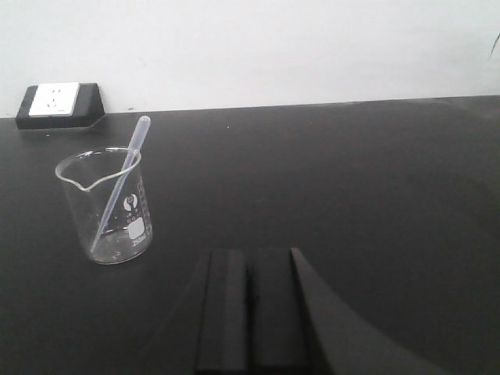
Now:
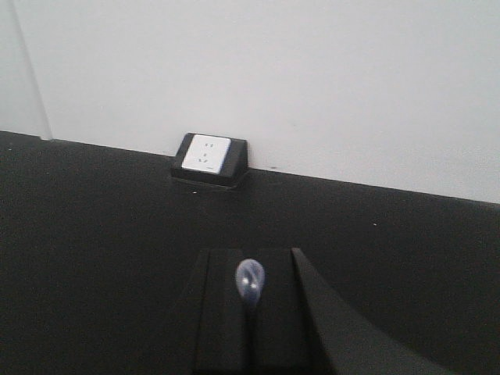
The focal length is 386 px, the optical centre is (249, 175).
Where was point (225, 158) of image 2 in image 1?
[76, 99]
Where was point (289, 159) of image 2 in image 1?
[144, 97]
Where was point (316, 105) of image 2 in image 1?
[158, 35]
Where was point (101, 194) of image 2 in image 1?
out of view
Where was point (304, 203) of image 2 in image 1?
[163, 125]
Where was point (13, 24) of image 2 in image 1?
out of view
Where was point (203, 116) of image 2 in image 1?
[45, 64]
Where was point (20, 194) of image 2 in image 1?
out of view
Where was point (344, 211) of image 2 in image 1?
[200, 125]
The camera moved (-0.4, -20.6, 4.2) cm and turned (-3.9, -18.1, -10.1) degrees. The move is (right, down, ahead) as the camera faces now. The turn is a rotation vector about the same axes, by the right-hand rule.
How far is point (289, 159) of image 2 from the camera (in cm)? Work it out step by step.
Match in image 1: (144, 97)
Lens distortion: small
Without the rotation = (144, 97) rotated by (3.9, 18.1, 10.1) degrees = (284, 65)
Disparity in y = 65 - 159 = -94 px
Pixels from centre = 65 - 175 = -110 px
Depth = (focal length × move down - pixels from centre × move ahead) / disparity = (386 × (-20.6) - (-110) × 4.2) / (-94) = (-7951.6 - (-462)) / (-94) = -7489.6 / (-94) = 79.7 cm
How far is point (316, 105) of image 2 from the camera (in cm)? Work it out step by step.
Match in image 1: (158, 35)
Lens distortion: small
Without the rotation = (158, 35) rotated by (3.9, 18.1, 10.1) degrees = (309, 3)
Disparity in y = 3 - 105 = -102 px
Pixels from centre = 3 - 175 = -172 px
Depth = (focal length × move down - pixels from centre × move ahead) / disparity = (386 × (-20.6) - (-172) × 4.2) / (-102) = (-7951.6 - (-722.4)) / (-102) = -7229.2 / (-102) = 70.9 cm
